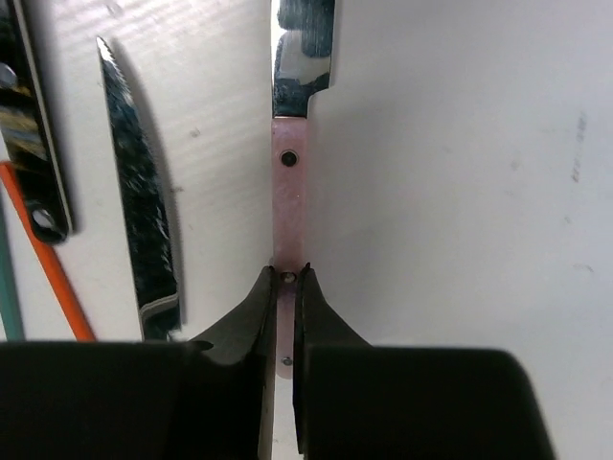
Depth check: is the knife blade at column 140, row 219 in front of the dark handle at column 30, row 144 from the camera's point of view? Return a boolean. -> False
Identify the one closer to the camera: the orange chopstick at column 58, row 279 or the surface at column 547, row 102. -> The surface at column 547, row 102
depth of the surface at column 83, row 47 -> 4.2 inches
